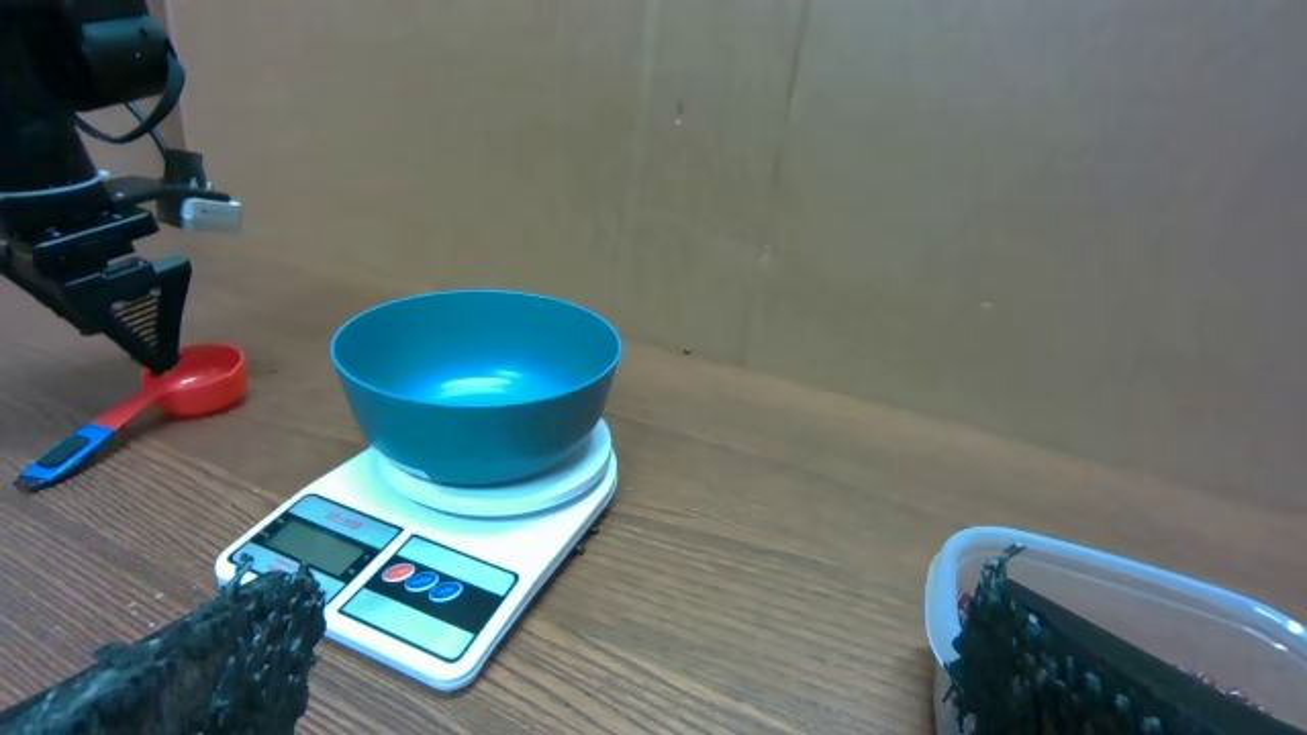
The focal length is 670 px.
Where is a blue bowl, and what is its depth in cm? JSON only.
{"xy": [474, 368], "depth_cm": 46.0}
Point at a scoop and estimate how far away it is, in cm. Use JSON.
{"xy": [197, 388], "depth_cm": 46.4}
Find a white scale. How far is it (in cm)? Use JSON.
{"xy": [433, 558], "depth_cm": 34.0}
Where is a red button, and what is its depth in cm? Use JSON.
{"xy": [397, 572], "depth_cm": 33.0}
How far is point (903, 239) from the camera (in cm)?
56.1
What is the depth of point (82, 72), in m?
0.383
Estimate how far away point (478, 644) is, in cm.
29.9
